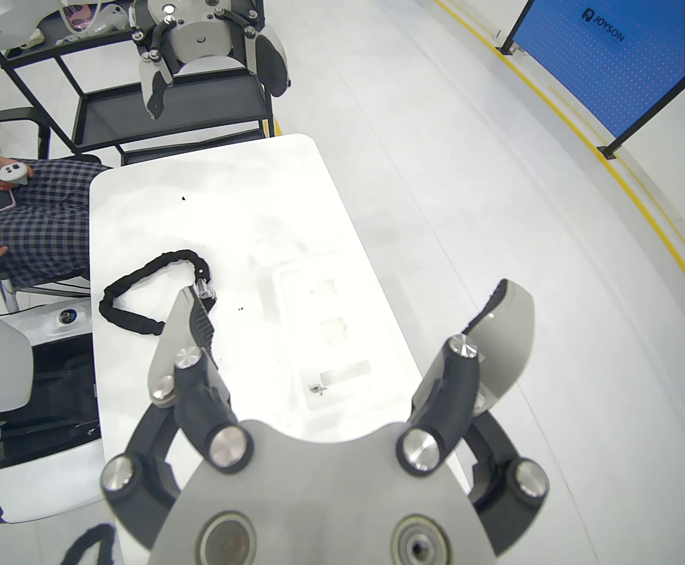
The direct distance between the surface at [222, 259] and the surface at [321, 48] works out to 2.3 metres.
The surface at [492, 257] has a depth from the camera of 1.4 metres.
In this image, the depth of the surface at [222, 259] is roughly 0.6 metres.
